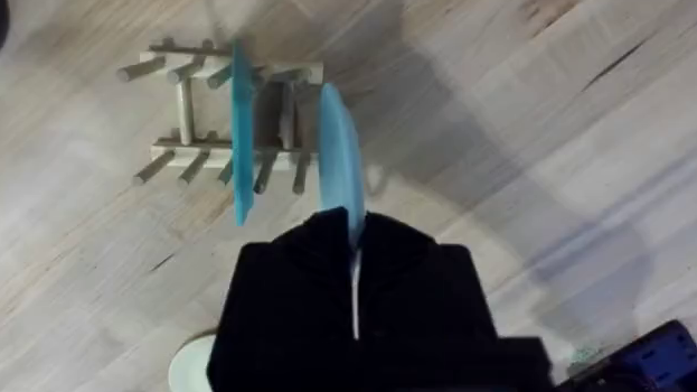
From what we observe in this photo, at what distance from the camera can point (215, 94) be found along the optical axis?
0.306 meters

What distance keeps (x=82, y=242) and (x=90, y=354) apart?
124 millimetres

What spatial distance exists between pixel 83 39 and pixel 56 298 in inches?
9.08

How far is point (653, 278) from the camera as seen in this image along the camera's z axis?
15.69 inches

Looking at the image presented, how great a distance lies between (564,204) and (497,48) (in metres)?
0.153

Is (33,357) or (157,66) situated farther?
(33,357)

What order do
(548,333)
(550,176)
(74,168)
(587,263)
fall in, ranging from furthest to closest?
1. (548,333)
2. (587,263)
3. (550,176)
4. (74,168)

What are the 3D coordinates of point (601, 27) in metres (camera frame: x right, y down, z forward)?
(0.190, -0.127, 0.303)

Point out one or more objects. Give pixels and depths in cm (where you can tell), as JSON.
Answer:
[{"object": "dish rack", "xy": [200, 117], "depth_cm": 31.2}, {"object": "light blue plate", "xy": [340, 161]}]

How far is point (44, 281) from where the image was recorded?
1.186ft

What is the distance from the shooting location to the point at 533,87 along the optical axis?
31.8cm

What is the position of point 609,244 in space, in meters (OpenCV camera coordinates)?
(0.243, 0.045, 0.380)

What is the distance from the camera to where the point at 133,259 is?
0.358m

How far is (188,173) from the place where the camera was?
298 mm

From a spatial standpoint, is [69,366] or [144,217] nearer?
[144,217]

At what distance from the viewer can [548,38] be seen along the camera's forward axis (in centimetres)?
30.4

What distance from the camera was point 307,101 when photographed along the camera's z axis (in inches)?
12.09

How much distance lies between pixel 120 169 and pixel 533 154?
336 mm
